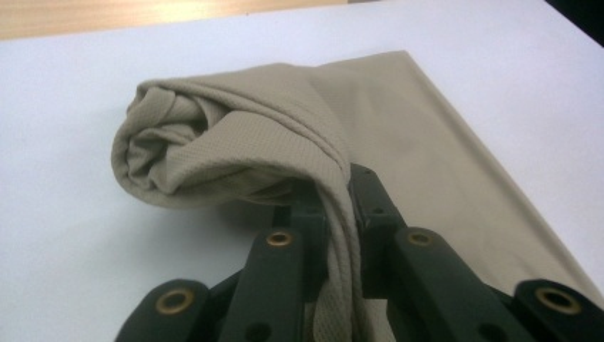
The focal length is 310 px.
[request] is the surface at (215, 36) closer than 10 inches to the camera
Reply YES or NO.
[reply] YES
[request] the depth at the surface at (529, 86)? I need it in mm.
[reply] ~278 millimeters
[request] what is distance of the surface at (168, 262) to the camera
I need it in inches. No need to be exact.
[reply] ~5 inches
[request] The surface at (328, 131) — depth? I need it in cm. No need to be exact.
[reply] ~9 centimeters
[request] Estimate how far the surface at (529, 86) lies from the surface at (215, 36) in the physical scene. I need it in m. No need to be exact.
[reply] ~0.27 meters
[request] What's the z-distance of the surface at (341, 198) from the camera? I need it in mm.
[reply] ~81 millimeters
